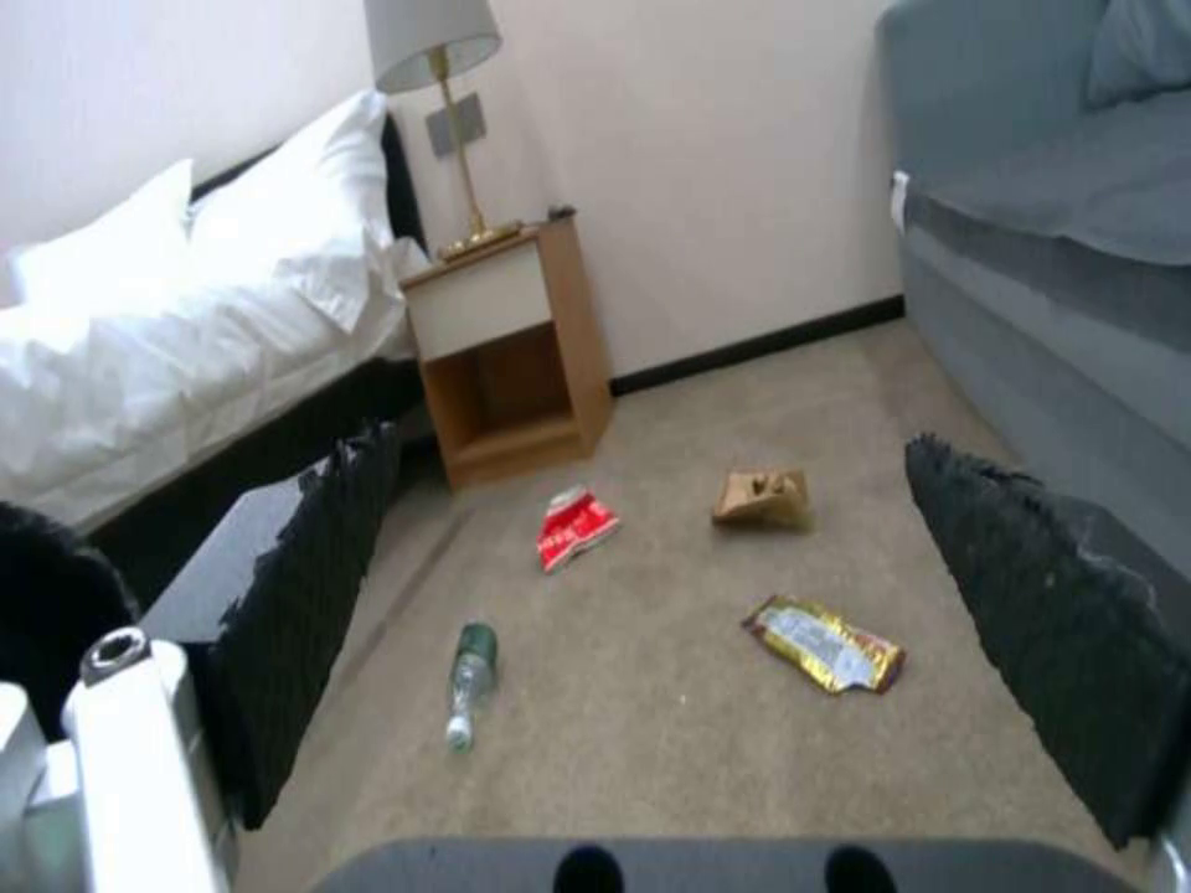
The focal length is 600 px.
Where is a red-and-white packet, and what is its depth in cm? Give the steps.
Location: (573, 527)
Edges: (537, 545), (601, 502)
Apparent size = √((601 − 537)² + (545 − 502)²) = 77 px
Real size ≈ 14.3 cm
Distance = focal length × real size / apparent size = 600 × 14.3 / 77 = 111.4 cm
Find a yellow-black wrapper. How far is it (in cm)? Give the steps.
Location: (825, 640)
Edges: (752, 613), (890, 683)
Apparent size = √((890 − 752)² + (683 − 613)²) = 155 px
Real size ≈ 19.3 cm
Distance = focal length × real size / apparent size = 600 × 19.3 / 155 = 74.7 cm
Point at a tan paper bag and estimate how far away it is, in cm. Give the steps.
Location: (762, 496)
Edges: (717, 500), (808, 500)
Apparent size = 808 − 717 = 91 px
Real size ≈ 14.6 cm
Distance = focal length × real size / apparent size = 600 × 14.6 / 91 = 96.3 cm
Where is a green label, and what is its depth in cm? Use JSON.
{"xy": [478, 640], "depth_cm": 86.8}
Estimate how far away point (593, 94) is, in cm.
169.2
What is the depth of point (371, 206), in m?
1.679
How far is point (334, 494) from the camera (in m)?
0.097
